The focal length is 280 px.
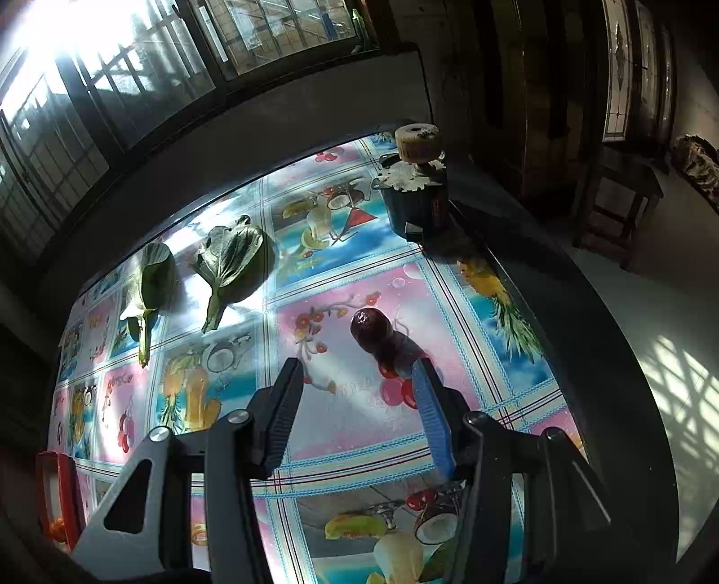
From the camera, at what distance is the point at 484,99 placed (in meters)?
0.844

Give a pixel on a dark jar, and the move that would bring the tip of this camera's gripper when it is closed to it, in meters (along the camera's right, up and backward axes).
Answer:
(415, 204), offset (0.044, 0.106, -0.068)

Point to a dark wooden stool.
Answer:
(622, 197)

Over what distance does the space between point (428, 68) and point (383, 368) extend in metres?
1.179

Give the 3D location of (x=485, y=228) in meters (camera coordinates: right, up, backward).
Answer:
(0.105, 0.055, -0.202)

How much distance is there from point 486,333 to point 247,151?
3.597 ft

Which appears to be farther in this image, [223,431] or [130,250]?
[130,250]

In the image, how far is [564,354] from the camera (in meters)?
0.129

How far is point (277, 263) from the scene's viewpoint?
0.259 meters

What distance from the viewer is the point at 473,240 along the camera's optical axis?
0.207 metres

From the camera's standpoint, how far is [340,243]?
25.2 centimetres

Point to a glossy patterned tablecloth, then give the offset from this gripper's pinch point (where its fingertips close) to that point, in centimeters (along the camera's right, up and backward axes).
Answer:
(341,418), offset (-1.0, -3.8, -2.9)

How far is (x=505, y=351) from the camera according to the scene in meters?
0.153

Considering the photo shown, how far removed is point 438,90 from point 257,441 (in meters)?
1.271

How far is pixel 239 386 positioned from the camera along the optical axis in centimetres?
18.9

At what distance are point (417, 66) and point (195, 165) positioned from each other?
980mm

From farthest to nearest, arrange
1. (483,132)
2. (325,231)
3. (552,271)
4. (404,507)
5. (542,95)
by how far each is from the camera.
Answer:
(483,132), (542,95), (325,231), (552,271), (404,507)

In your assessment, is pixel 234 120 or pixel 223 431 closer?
pixel 223 431

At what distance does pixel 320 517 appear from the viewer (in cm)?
12.2

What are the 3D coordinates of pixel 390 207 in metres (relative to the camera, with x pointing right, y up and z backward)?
(0.028, 0.072, -0.216)
